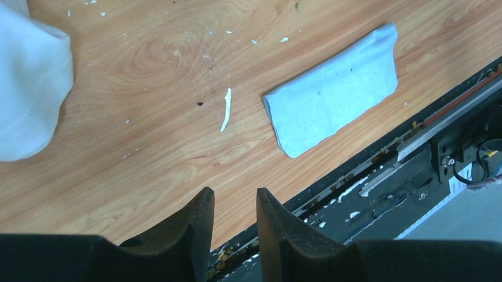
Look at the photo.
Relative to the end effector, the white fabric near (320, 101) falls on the right.
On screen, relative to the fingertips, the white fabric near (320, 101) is higher.
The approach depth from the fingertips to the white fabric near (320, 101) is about 11.4 cm.
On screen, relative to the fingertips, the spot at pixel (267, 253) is lower.
